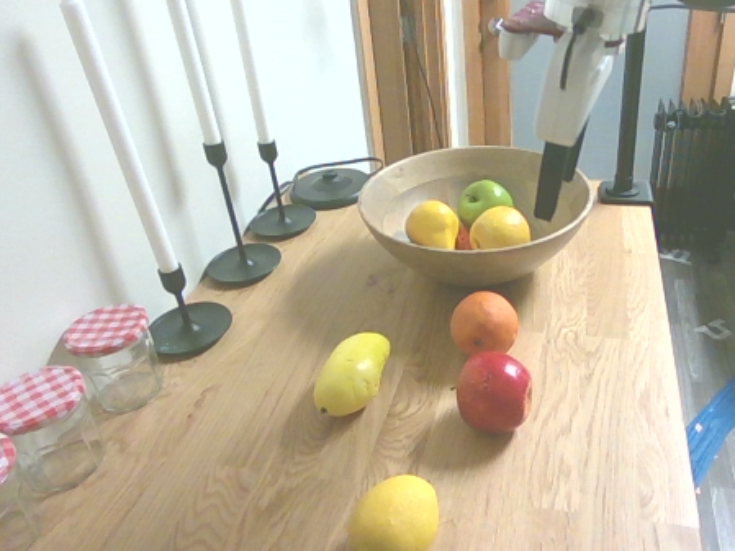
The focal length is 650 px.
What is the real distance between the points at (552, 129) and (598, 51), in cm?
7.1
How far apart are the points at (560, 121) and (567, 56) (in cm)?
5.3
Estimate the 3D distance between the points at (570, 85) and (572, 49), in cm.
2.9
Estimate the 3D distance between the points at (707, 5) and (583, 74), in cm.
9.9
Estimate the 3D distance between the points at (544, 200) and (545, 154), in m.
0.051
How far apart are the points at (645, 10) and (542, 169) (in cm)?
15.7
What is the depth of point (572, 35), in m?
0.486
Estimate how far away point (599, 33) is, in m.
0.530
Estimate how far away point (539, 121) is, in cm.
52.3
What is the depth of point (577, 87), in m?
0.502
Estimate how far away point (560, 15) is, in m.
0.538
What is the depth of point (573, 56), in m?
0.494
